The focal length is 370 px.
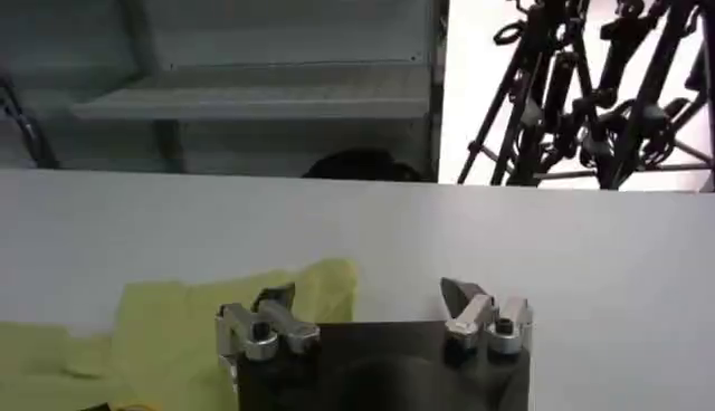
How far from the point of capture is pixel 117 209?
342 millimetres

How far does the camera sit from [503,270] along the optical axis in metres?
0.244

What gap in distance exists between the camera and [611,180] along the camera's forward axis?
2.992 feet

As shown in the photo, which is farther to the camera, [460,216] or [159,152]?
[159,152]

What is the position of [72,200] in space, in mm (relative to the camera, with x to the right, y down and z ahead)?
(-288, -12, 363)

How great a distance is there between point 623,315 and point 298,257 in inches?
8.07

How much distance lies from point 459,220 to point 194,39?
3.894 feet

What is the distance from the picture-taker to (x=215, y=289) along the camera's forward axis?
24.4cm

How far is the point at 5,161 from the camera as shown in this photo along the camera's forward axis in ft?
5.022

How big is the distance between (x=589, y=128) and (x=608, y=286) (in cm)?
82.3

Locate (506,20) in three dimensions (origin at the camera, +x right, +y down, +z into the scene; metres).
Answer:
(0.400, -0.531, 1.015)

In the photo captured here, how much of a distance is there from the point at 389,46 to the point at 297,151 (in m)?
0.446

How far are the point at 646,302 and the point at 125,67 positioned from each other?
1356 mm

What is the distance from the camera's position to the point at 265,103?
846 mm

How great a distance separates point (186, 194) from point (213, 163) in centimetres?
105.2

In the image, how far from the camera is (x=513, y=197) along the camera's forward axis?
1.053 feet

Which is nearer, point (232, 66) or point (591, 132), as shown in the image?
point (591, 132)

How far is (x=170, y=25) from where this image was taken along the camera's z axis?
1.145 metres

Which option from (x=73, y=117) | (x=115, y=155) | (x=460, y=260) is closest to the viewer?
(x=460, y=260)

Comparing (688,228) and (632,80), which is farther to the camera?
(632,80)

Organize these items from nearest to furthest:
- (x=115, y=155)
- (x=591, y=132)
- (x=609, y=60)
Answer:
(x=609, y=60)
(x=591, y=132)
(x=115, y=155)

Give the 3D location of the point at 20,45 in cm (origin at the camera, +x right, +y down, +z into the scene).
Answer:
(-85.3, -41.8, 91.9)

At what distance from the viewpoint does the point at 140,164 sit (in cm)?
123.1
